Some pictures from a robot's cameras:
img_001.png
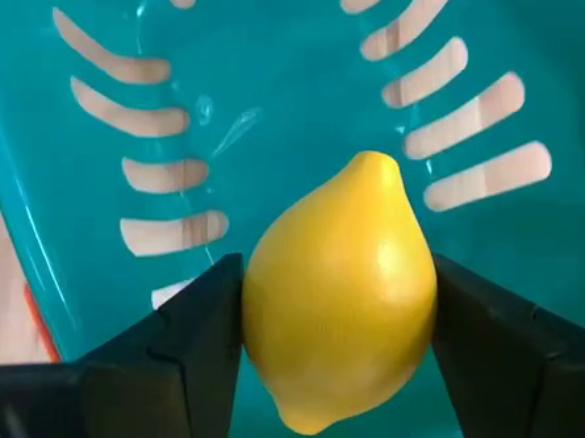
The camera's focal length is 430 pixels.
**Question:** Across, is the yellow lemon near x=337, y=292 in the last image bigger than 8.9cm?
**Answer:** No.

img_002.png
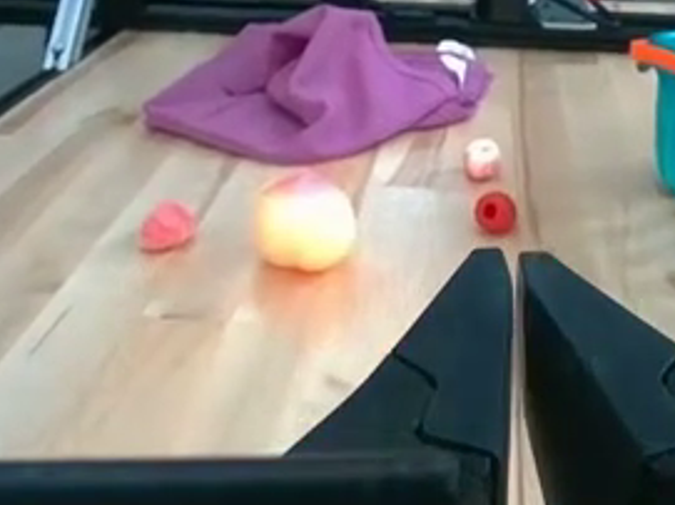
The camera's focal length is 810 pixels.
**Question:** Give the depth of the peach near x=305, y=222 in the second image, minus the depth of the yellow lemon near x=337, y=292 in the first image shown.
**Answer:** 31.4cm.

